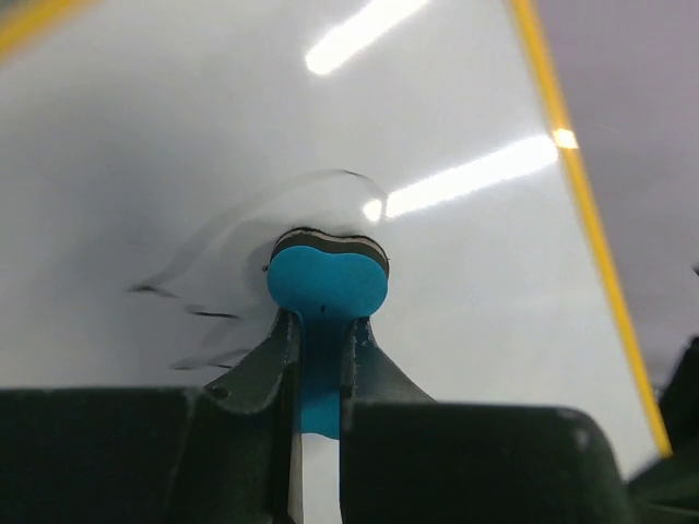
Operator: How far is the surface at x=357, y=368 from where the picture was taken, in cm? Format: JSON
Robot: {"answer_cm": 9.3}
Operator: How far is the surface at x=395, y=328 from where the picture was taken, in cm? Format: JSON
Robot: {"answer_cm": 16.5}
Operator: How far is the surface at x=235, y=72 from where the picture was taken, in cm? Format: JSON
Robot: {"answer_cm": 11.6}
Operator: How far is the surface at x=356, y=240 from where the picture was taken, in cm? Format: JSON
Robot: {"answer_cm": 13.5}
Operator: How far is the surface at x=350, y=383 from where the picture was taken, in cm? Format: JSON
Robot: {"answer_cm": 8.6}
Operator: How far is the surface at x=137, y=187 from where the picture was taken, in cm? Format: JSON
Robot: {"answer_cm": 12.4}
